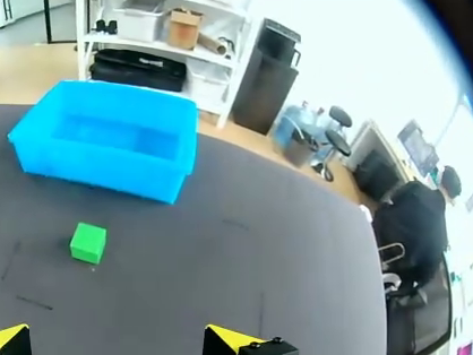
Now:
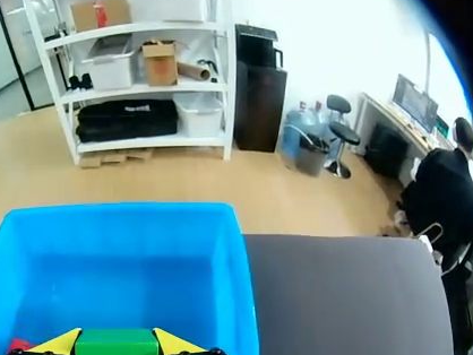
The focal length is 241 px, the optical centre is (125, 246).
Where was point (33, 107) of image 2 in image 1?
[50, 41]
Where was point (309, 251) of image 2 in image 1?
[250, 159]
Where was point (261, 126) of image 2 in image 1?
[261, 109]
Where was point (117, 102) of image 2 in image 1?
[134, 52]
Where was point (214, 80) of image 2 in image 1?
[228, 57]
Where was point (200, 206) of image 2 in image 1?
[180, 100]
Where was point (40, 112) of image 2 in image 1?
[56, 46]
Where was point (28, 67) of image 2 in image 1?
[56, 1]
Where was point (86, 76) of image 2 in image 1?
[113, 22]
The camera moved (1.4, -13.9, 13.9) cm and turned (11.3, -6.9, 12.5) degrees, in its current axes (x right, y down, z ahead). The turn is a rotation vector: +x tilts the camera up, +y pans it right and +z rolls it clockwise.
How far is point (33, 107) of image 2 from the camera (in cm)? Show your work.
Match in image 1: (50, 41)
Lens distortion: too large to triangulate
Depth ~ 274.4 cm
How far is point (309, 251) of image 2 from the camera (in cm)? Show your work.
Match in image 1: (250, 159)
Lens distortion: too large to triangulate
Depth ~ 22.5 cm
